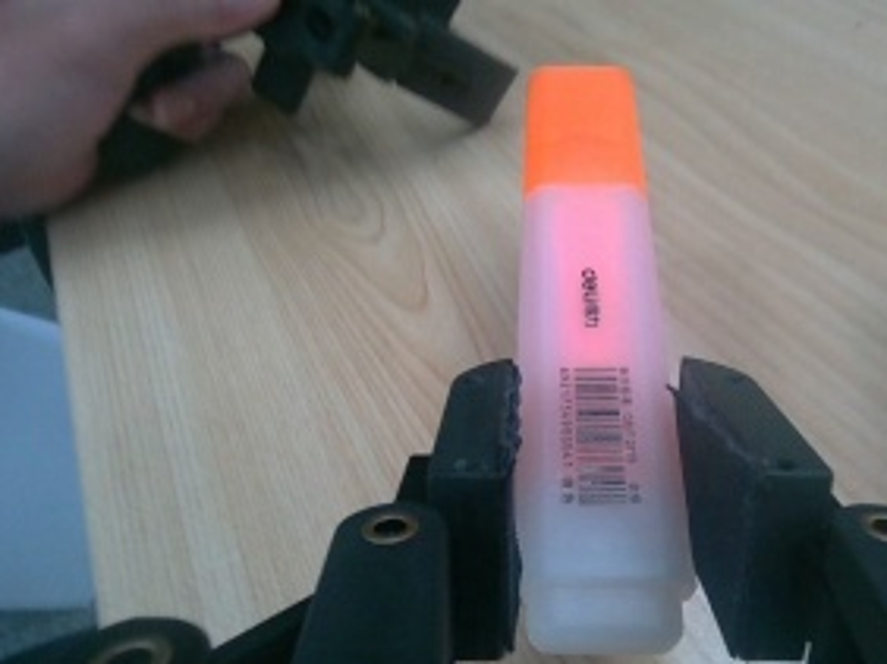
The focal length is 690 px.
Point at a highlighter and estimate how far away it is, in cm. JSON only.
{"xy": [599, 486], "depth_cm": 8.4}
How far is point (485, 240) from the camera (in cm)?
21.5
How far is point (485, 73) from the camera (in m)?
0.24
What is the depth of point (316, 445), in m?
0.17
